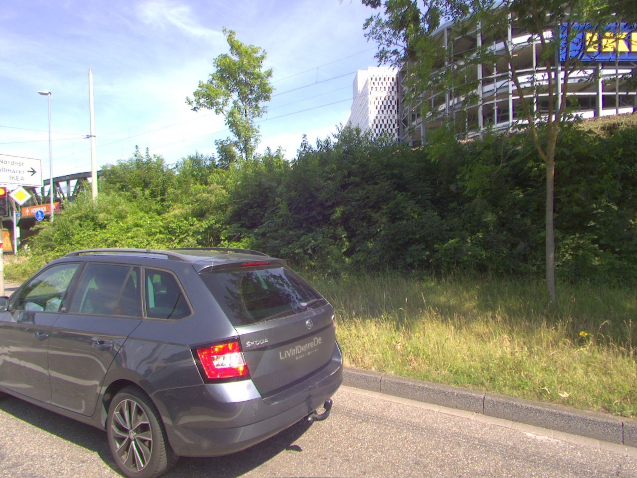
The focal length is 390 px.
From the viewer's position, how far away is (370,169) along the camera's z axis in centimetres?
1318

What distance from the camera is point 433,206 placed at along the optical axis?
12.0 metres

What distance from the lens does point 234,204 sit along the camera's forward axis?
13233 millimetres

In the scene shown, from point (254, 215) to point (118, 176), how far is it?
1756 cm

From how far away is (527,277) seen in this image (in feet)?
30.0

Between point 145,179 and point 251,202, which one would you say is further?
point 145,179

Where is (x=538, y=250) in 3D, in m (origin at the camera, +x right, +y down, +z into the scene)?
(5.41, 0.28, 9.81)

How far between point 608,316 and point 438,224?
4.00 meters

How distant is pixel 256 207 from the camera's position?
13.1m

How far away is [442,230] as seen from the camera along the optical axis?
33.6 feet

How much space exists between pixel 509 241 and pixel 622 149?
6.09 metres

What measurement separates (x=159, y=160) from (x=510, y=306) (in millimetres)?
20522

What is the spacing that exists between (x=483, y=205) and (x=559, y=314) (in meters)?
4.41

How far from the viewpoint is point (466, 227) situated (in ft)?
35.8

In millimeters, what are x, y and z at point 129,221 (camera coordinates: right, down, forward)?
(-8025, -715, 16339)

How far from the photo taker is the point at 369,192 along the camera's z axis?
1230 centimetres

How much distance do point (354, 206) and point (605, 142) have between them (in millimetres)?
7419

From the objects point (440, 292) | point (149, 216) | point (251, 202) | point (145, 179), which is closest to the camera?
point (440, 292)

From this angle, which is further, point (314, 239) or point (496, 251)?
point (314, 239)

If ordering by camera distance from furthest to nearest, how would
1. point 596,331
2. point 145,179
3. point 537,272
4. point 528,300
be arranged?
point 145,179 → point 537,272 → point 528,300 → point 596,331

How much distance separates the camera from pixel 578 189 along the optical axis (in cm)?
1071

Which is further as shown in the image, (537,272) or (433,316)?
(537,272)

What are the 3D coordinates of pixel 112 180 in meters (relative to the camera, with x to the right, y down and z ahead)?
(-14.08, -3.82, 26.30)
